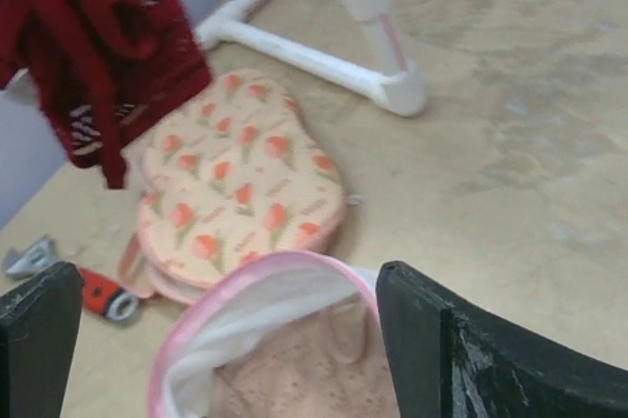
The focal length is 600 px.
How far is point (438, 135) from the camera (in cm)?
50.6
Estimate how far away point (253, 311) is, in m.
0.366
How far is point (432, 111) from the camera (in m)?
0.527
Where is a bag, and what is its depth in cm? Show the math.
Position in the image: (238, 174)
Edge pixels: (138, 215), (318, 144)
Apparent size = √((318 - 138)² + (215 - 144)²) = 193 px
True size ≈ 17.7 cm
Depth = focal length · true size / apparent size = 600 · 17.7 / 193 = 55.0 cm
